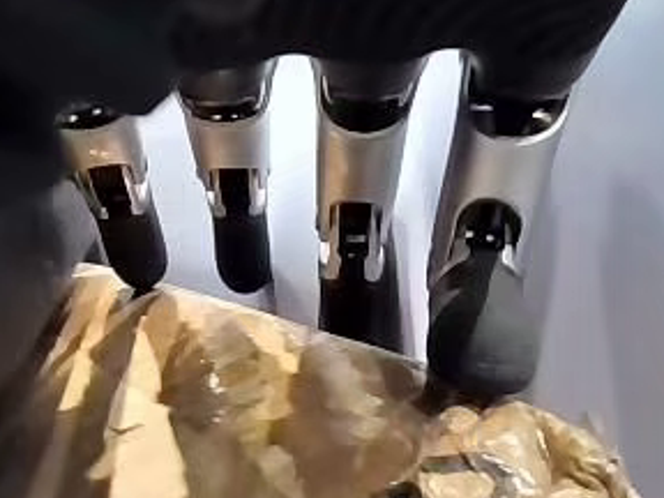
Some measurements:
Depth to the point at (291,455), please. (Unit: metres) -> That's 0.095m.
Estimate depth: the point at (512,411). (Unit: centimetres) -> Looks like 10.4cm.
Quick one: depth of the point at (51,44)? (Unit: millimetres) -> It's 58mm away.
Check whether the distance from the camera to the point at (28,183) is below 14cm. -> yep
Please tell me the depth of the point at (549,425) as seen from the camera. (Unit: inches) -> I'd say 4.0in.
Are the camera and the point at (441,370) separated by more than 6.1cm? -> yep
